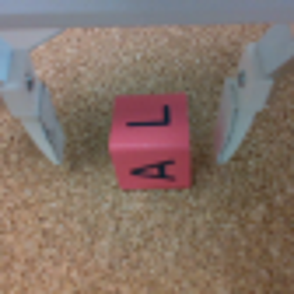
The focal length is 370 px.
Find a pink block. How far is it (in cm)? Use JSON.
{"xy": [148, 141], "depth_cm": 17.0}
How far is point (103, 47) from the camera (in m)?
0.26
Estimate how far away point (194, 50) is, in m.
0.25
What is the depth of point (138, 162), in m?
0.18
